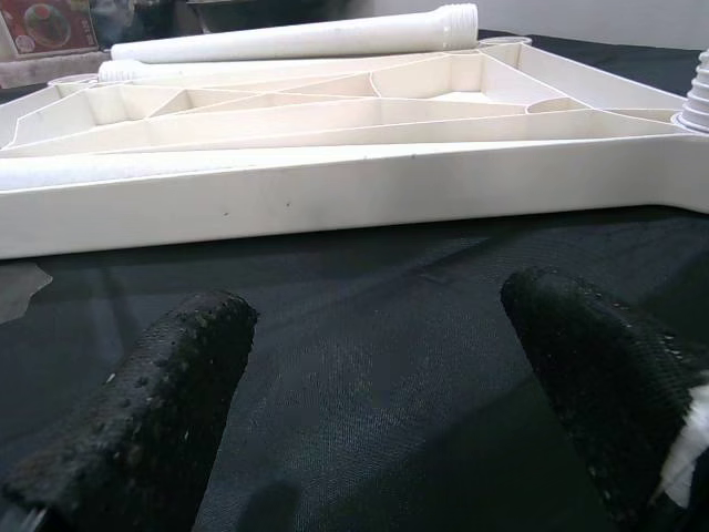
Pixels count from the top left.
the spot at pixel x=476, y=254 depth estimate:
8.1 inches
Euclidean the spot at pixel x=409, y=273–the spot at pixel x=236, y=331:
4.6 inches
the spot at pixel x=476, y=254 / the spot at pixel x=132, y=156 distance:
7.2 inches
